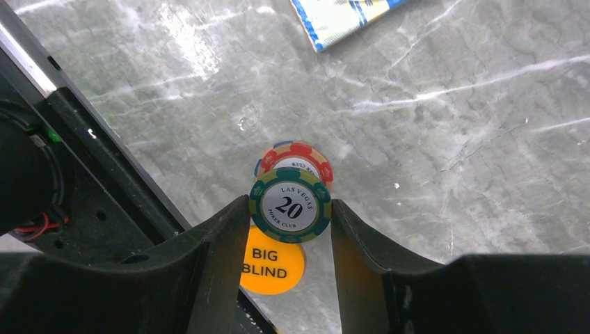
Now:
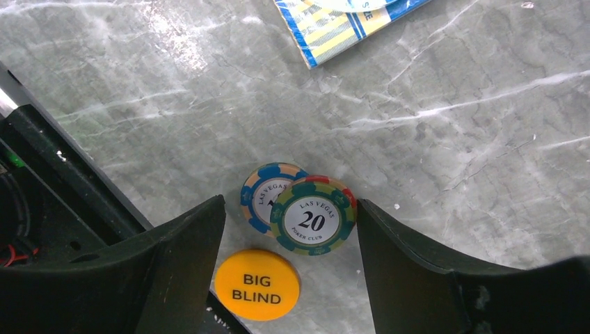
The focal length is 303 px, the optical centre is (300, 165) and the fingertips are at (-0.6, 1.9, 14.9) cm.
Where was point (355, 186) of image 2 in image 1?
[357, 165]
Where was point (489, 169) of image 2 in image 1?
[484, 151]
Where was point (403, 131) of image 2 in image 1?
[402, 114]
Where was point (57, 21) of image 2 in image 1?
[94, 11]
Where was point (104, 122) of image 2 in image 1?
[131, 102]
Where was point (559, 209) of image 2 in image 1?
[552, 190]
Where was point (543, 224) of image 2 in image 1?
[536, 205]
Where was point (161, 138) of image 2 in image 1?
[181, 118]
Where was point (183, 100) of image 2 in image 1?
[202, 83]
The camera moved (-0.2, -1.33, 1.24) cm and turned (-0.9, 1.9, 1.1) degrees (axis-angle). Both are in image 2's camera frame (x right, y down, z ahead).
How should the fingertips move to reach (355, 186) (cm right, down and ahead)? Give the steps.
In image 1: (357, 165)
Lens distortion: small
Without the rotation = (357, 165) rotated by (0.9, -1.9, -1.1) degrees = (347, 159)
Shift in y = 159 - 186 = -27 px
Pixels from centre = 159 - 165 = -6 px
Depth = (focal length * move down - pixels from centre * move ahead) / shift = (303 * (-1.33) - (-6) * 1.24) / (-27) = (-402.99 - (-7.44)) / (-27) = -395.55 / (-27) = 14.7 cm
Right of the camera = (x - centre x) * depth / focal length = (355 - 300) * 14.7 / 303 = 2.7 cm
Down from the camera = (y - centre y) * depth / focal length = (186 - 165) * 14.7 / 303 = 1.0 cm
Offset = (right, down, depth) - fingertips = (2.7, 1.0, 14.7) - (-0.6, 1.9, 14.9) = (3.3, -0.9, -0.2) cm
Is that point where the fingertips would close? maybe
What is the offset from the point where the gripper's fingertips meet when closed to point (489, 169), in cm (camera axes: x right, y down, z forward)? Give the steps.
In image 1: (484, 151)
Lens distortion: small
Without the rotation = (484, 151) rotated by (0.9, -1.9, -1.1) degrees = (470, 143)
Shift in y = 143 - 169 = -26 px
Pixels from centre = 143 - 165 = -22 px
Depth = (focal length * move down - pixels from centre * move ahead) / shift = (303 * (-1.33) - (-22) * 1.24) / (-26) = (-402.99 - (-27.28)) / (-26) = -375.71 / (-26) = 14.5 cm
Right of the camera = (x - centre x) * depth / focal length = (489 - 300) * 14.5 / 303 = 9.0 cm
Down from the camera = (y - centre y) * depth / focal length = (169 - 165) * 14.5 / 303 = 0.2 cm
Offset = (right, down, depth) - fingertips = (9.0, 0.2, 14.5) - (-0.6, 1.9, 14.9) = (9.6, -1.7, -0.4) cm
Is that point where the fingertips would close? no
